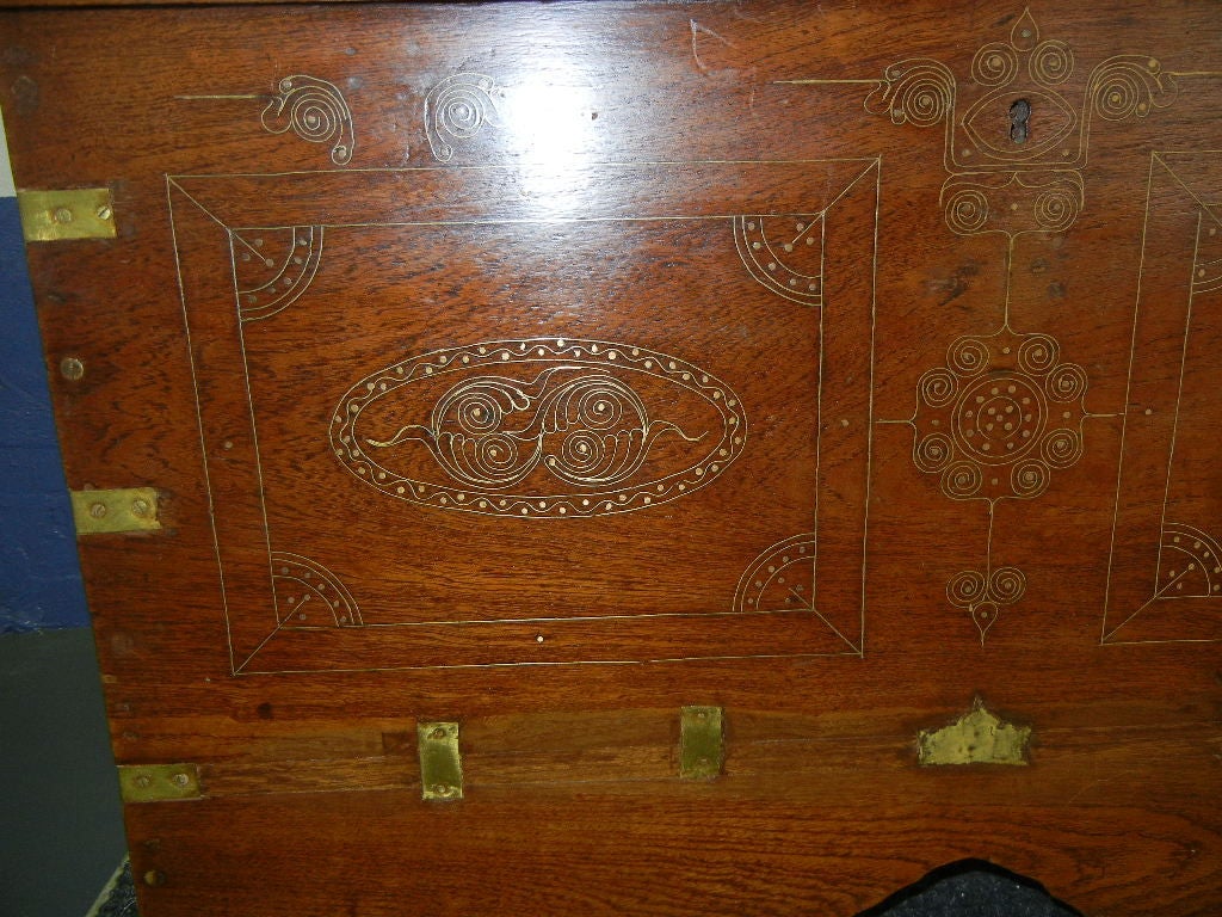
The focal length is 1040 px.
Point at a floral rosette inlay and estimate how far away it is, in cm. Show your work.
Location: (1000, 416)
Opposite edges: (927, 473), (1075, 363)
Span in pixels = √((1075 - 927)² + (473 - 363)²) = 184 px
Physical span ≈ 9.7 cm
Depth = focal length × physical span / span in pixels = 1040 × 9.7 / 184 = 54.8 cm
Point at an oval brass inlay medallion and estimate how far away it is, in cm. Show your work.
Location: (541, 426)
Opposite edges: (332, 430), (746, 426)
Span in pixels = √((746 - 332)² + (430 - 426)²) = 414 px
Physical span ≈ 21.5 cm
Depth = focal length × physical span / span in pixels = 1040 × 21.5 / 414 = 54.0 cm
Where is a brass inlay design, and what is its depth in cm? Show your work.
Location: (1008, 201)
Opposite edges: (983, 635), (1028, 10)
Span in pixels = √((1028 - 983)² + (635 - 10)²) = 627 px
Physical span ≈ 31.7 cm
Depth = focal length × physical span / span in pixels = 1040 × 31.7 / 627 = 52.6 cm
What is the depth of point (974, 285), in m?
0.534
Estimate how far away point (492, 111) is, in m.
0.508
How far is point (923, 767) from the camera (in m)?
0.598
